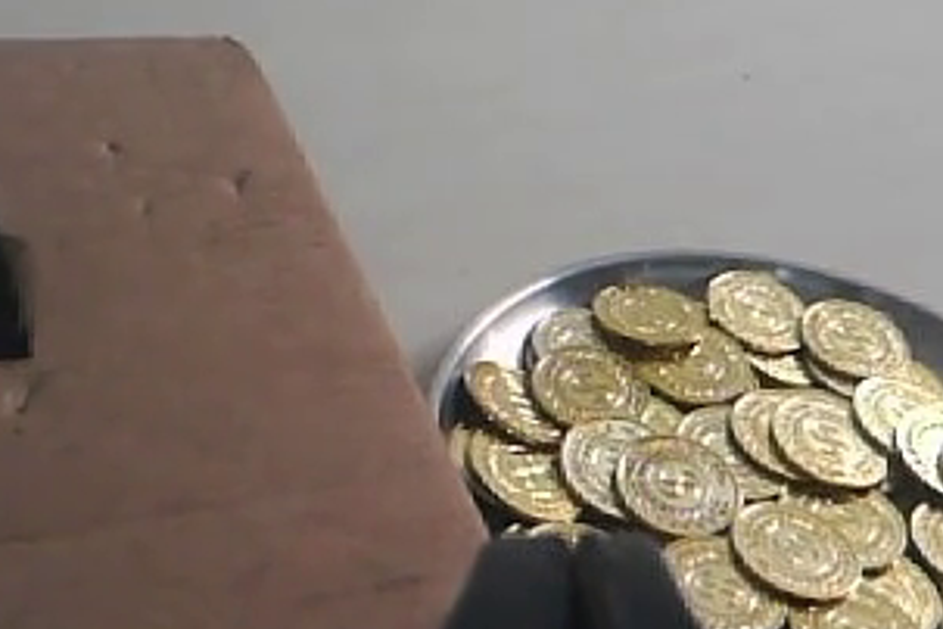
[INFO] the gold coin at (795, 549) range from camera (cm): 39.7
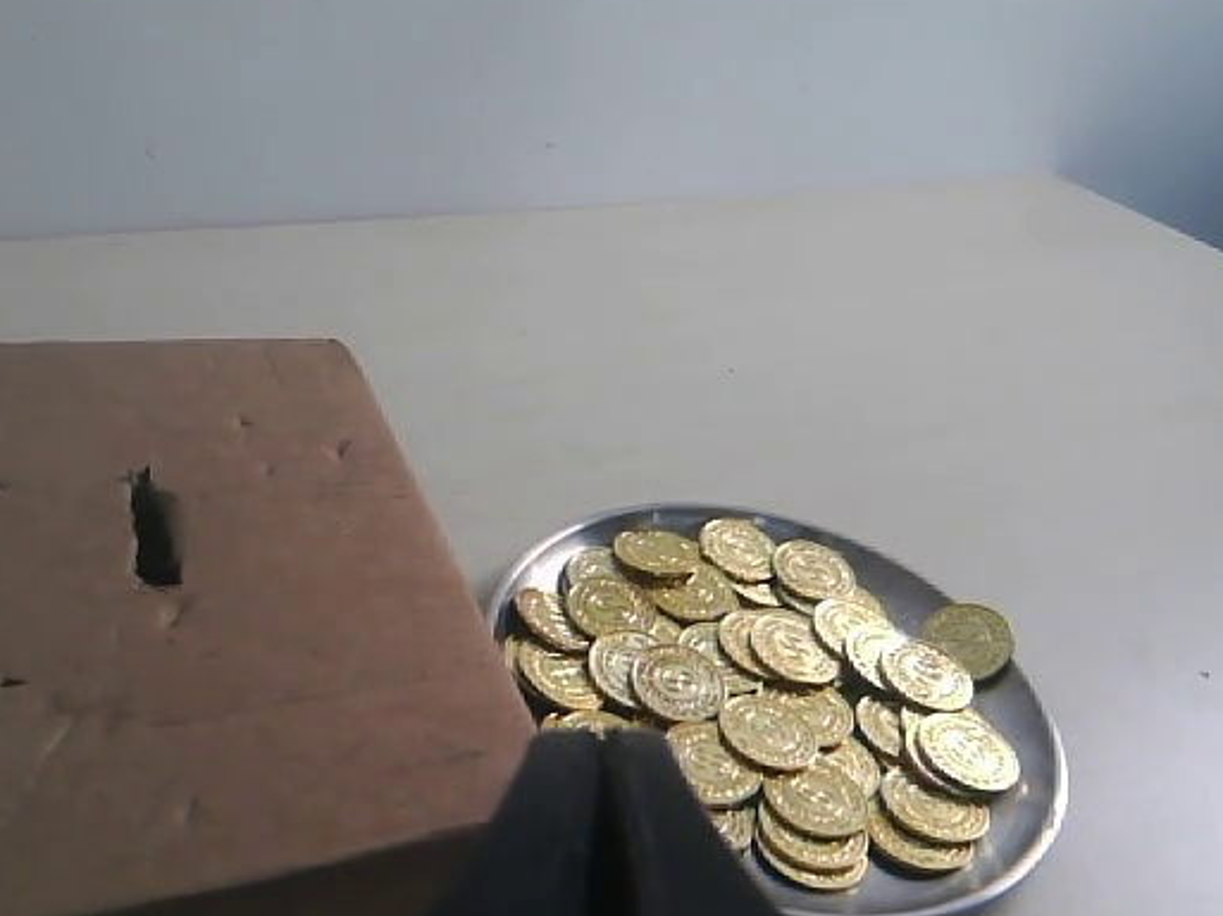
[INFO] the gold coin at (971, 633) range from camera (cm): 45.4
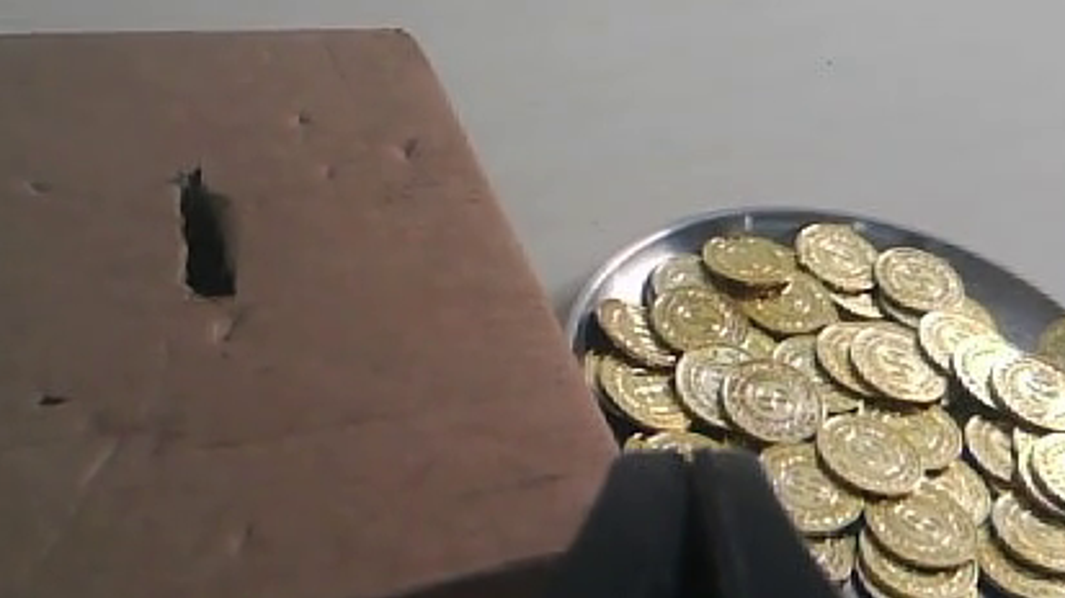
[INFO] the gold coin at (865, 454) range from camera (cm): 39.6
